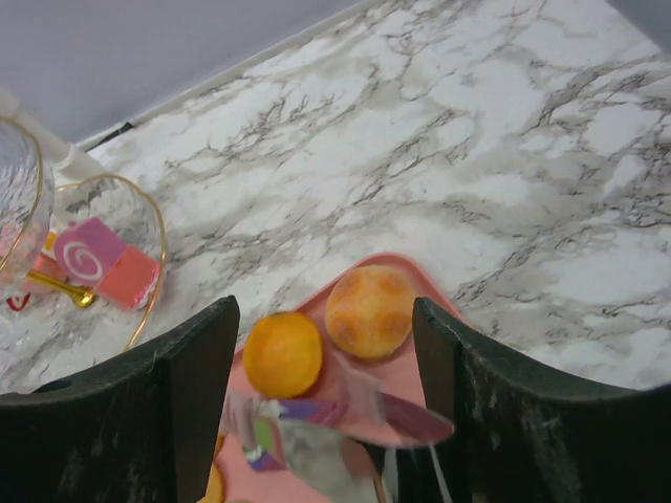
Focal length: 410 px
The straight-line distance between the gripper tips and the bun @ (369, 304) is 13.5 cm.
